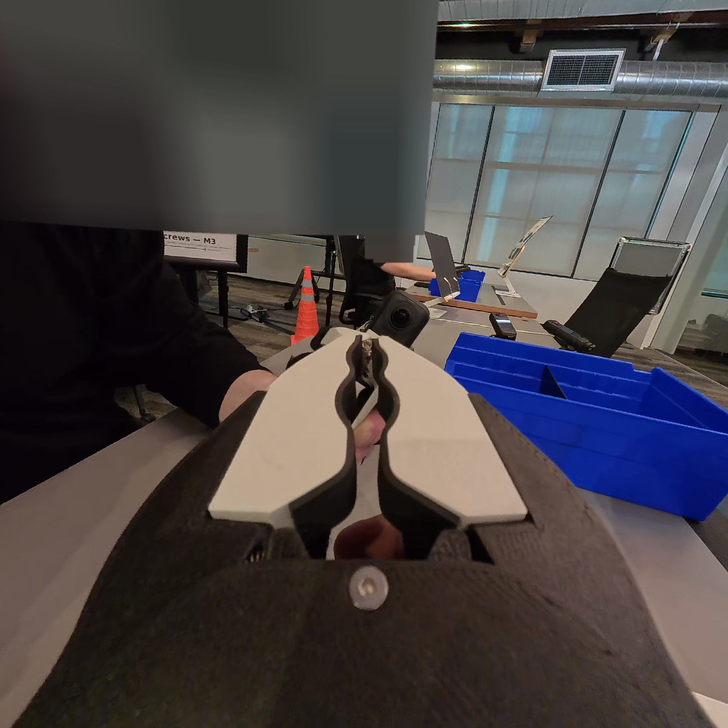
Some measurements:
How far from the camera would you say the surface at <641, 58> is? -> ~3458 millimetres
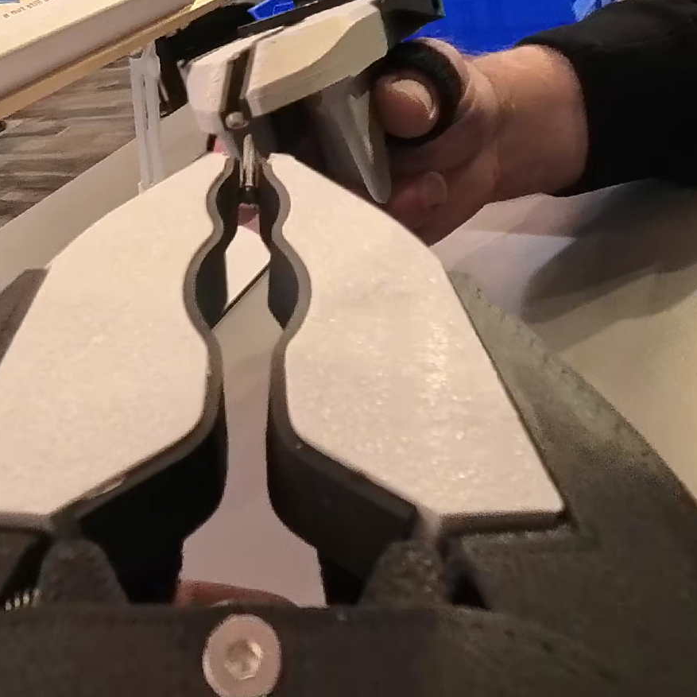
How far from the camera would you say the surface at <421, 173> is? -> ~250 millimetres
